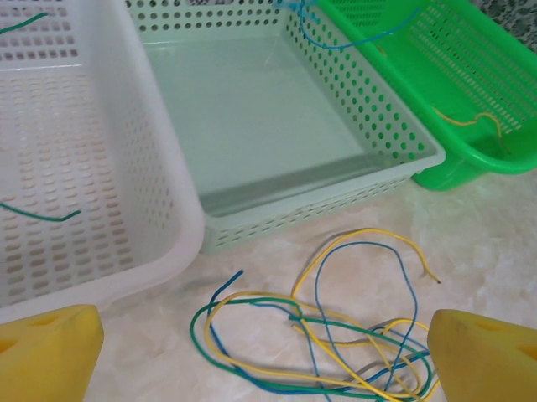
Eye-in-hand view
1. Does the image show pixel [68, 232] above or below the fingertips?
above
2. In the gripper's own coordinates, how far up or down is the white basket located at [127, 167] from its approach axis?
down 0.031 m
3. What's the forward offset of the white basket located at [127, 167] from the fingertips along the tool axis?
0.217 m
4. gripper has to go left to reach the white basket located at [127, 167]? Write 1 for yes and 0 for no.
1
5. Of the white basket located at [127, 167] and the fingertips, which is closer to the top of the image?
the white basket located at [127, 167]
